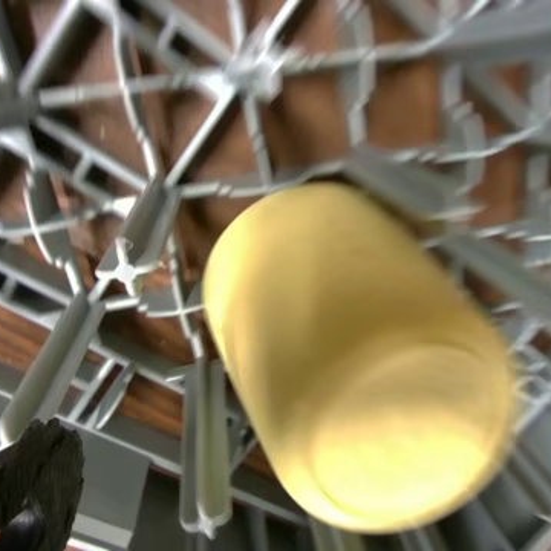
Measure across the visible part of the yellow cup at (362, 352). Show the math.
Physical span ≈ 10.4 cm
Edges: (282, 191), (443, 514)
Span in pixels = √((443 − 282)² + (514 − 191)²) = 361 px
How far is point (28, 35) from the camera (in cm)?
15.7
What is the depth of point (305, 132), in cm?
18.7
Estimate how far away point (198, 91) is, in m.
0.173
